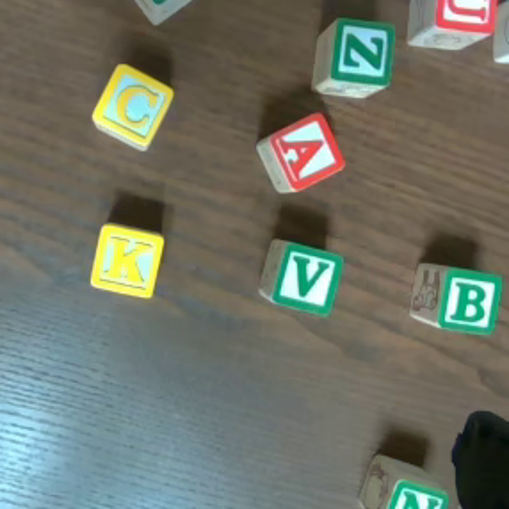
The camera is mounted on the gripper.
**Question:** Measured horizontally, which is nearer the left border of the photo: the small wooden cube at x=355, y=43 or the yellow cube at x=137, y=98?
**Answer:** The yellow cube.

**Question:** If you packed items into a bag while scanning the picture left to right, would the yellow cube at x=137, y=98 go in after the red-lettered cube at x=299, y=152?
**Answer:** No.

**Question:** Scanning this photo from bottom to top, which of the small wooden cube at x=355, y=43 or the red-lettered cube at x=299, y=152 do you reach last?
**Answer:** The small wooden cube.

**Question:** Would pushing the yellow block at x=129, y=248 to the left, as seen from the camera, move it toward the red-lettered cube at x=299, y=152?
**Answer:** No.

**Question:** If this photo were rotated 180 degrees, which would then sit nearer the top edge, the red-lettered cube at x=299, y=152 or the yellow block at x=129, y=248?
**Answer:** The yellow block.

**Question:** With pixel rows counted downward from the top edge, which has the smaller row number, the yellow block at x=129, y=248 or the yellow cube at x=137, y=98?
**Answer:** The yellow cube.

